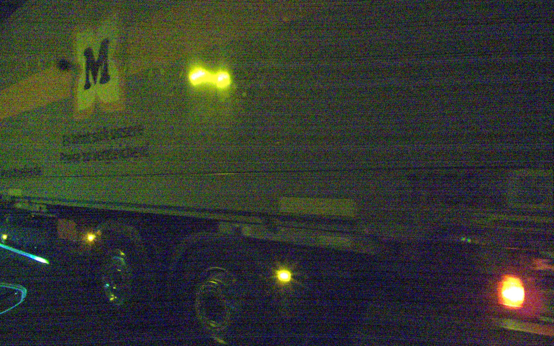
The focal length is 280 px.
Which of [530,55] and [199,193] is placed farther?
[199,193]

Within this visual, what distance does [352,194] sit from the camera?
59.3 inches

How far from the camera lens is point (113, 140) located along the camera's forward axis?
9.18 feet

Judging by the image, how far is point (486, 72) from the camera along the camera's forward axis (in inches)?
44.1

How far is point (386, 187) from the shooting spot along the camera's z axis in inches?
53.6

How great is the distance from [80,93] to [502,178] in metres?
3.83

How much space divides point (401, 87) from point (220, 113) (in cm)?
126

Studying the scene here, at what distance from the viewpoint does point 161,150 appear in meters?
2.43

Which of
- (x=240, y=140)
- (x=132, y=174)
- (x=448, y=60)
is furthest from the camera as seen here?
(x=132, y=174)

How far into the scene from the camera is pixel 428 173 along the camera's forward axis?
4.26ft

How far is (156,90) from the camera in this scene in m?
2.47

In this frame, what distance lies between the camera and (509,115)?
3.71 ft

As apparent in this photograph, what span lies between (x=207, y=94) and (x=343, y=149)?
3.85ft

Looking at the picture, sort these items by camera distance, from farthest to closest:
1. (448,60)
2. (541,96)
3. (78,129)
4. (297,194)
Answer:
(78,129) → (297,194) → (448,60) → (541,96)

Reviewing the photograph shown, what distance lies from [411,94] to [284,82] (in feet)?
2.23

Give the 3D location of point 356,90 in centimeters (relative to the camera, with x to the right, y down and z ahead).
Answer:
(44, -47, 157)

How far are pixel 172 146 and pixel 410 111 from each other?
182 centimetres

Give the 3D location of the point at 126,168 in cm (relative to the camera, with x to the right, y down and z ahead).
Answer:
(-143, -9, 269)

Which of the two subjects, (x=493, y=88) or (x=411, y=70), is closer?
(x=493, y=88)

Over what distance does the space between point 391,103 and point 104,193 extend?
2.82 meters

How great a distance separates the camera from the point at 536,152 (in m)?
1.18

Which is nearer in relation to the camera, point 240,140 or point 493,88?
point 493,88

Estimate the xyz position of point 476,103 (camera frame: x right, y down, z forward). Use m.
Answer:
(0.83, -0.30, 1.18)
